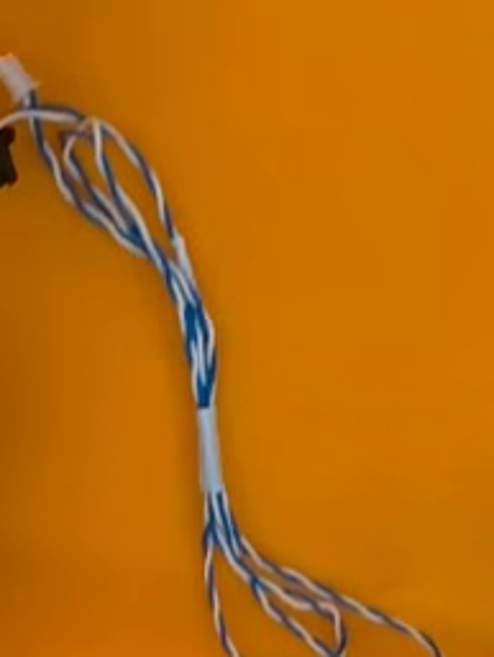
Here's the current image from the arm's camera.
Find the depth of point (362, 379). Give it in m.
0.219
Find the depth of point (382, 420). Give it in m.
0.222
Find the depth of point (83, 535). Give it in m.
0.229
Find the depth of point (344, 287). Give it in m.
0.212
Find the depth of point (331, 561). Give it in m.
0.234
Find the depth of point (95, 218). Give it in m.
0.203
